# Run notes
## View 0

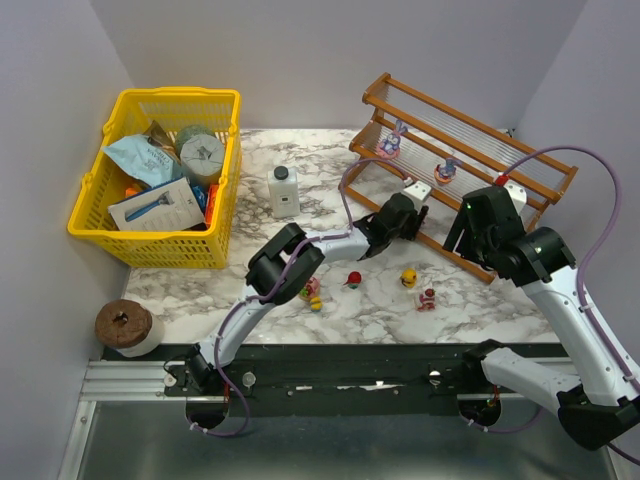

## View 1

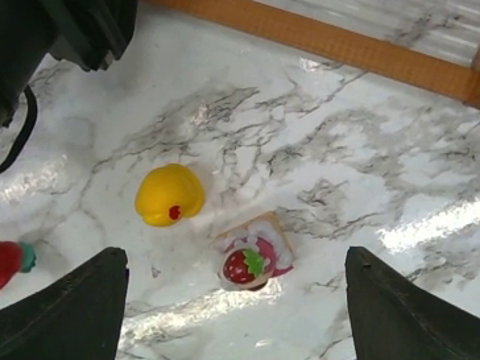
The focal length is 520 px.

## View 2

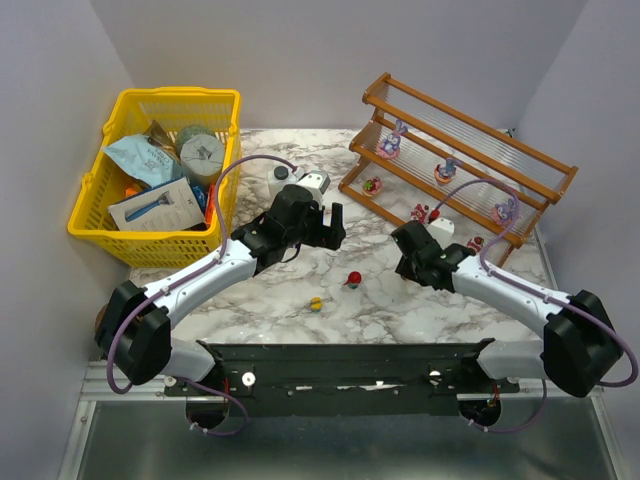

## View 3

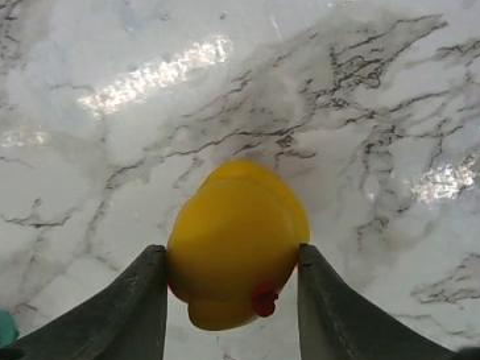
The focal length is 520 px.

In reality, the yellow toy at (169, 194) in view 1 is 4.8 cm wide.
